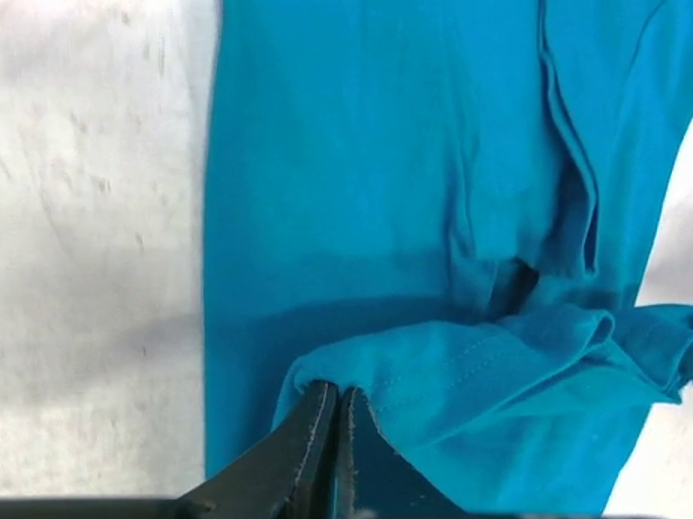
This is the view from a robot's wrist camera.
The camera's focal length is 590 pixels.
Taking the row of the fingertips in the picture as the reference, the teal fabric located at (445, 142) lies above it.
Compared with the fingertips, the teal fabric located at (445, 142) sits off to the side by 0.033 meters right.
